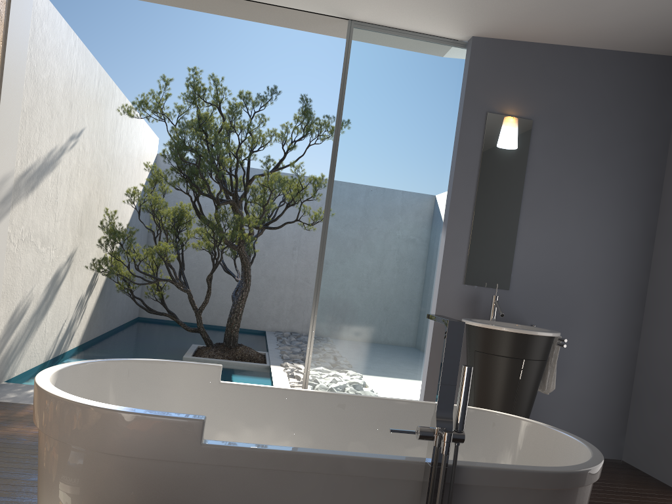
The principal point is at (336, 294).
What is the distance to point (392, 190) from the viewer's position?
431 centimetres

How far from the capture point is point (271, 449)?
5.67 feet

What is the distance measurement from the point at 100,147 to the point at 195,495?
5.57 metres

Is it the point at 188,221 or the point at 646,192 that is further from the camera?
the point at 188,221

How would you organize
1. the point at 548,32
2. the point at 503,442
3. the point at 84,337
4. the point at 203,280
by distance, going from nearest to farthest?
the point at 503,442, the point at 548,32, the point at 84,337, the point at 203,280

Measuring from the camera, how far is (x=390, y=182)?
430cm

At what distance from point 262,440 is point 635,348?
130 inches

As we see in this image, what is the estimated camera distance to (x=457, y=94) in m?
4.34

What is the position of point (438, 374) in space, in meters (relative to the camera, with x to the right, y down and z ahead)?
(0.76, 0.60, 4.32)

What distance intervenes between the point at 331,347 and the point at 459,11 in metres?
2.47

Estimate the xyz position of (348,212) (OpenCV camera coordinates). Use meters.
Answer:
(0.09, -0.60, 4.27)

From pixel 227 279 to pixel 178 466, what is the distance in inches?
330

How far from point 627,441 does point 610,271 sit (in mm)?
1337

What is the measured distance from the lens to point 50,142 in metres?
4.90

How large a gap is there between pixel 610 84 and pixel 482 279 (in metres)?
1.77

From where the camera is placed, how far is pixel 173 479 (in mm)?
1719

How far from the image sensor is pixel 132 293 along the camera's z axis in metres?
6.95

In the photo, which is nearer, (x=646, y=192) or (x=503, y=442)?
(x=503, y=442)

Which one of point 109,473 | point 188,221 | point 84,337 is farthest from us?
point 188,221

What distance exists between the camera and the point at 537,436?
2538 mm

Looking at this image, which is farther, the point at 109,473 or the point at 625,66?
the point at 625,66

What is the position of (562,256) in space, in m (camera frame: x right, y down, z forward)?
(1.72, -0.28, 4.40)

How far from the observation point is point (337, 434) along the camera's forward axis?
103 inches
